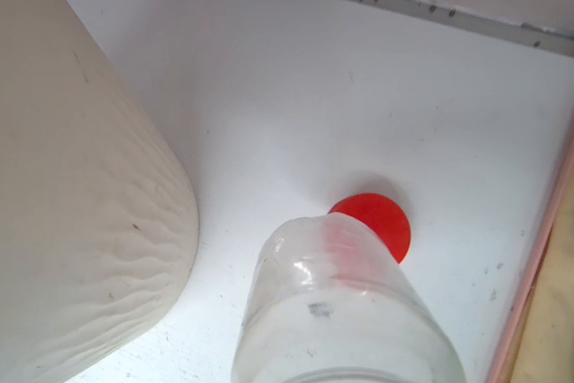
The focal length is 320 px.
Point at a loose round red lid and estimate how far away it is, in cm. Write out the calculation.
Location: (385, 226)
Edges: (349, 197), (410, 242)
Size in pixels = sqrt((410 - 349)^2 + (242 - 197)^2) = 76 px
Real size: about 6.0 cm
Depth = focal length * real size / size in pixels = 320 * 6.0 / 76 = 25.3 cm
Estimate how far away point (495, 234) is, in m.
0.283
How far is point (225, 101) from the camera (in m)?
0.332
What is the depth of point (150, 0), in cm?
36.0
